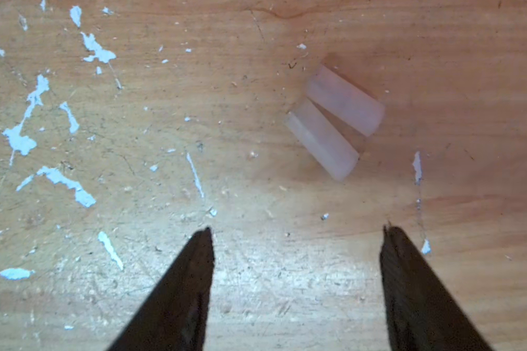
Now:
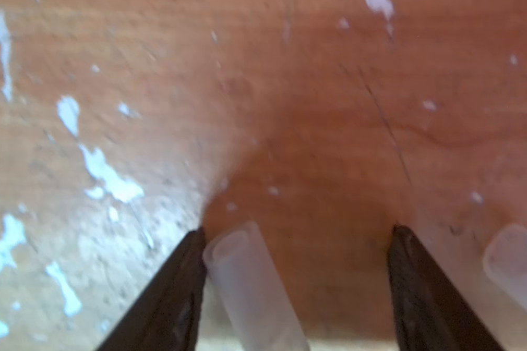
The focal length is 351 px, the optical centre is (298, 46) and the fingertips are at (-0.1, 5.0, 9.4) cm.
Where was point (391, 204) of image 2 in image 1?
[254, 53]
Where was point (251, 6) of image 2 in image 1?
out of view
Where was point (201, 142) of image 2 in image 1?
[148, 25]
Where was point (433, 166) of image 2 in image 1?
[277, 30]
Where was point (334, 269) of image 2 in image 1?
[223, 94]
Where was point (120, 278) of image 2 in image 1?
[101, 108]
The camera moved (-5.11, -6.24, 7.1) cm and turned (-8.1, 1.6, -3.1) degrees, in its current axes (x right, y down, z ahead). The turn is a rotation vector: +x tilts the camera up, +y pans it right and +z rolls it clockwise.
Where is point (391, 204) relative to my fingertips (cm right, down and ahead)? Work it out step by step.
In image 1: (254, 53)
Lens distortion: small
With the camera's turn undone = (254, 53) rotated by (8.1, -1.6, 3.1) degrees = (245, 0)
Disparity in y = 0 - 204 = -204 px
Pixels from centre = 0 - 46 = -46 px
Depth = (focal length * move down - pixels from centre * move ahead) / disparity = (351 * (-6.24) - (-46) * 7.1) / (-204) = (-2190.24 - (-326.6)) / (-204) = -1863.64 / (-204) = 9.1 cm
Right of the camera ~ 2.4 cm
Down from the camera ~ 3.9 cm
Offset = (right, down, depth) - fingertips = (2.4, 3.9, 9.1) - (-0.1, 5.0, 9.4) = (2.5, -1.1, -0.3) cm
Is that point where the fingertips would close? maybe
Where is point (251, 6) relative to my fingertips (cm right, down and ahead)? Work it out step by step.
In image 1: out of view, so can't triangulate
Depth by eye ~ 9.5 cm
Right of the camera = (x - centre x) * depth / focal length = (251 - 298) * 9.5 / 351 = -1.3 cm
Down from the camera = (y - centre y) * depth / focal length = (6 - 46) * 9.5 / 351 = -1.1 cm
Offset = (right, down, depth) - fingertips = (-1.3, -1.1, 9.5) - (-0.1, 5.0, 9.4) = (-1.2, -6.1, 0.1) cm
Is that point where the fingertips would close? no
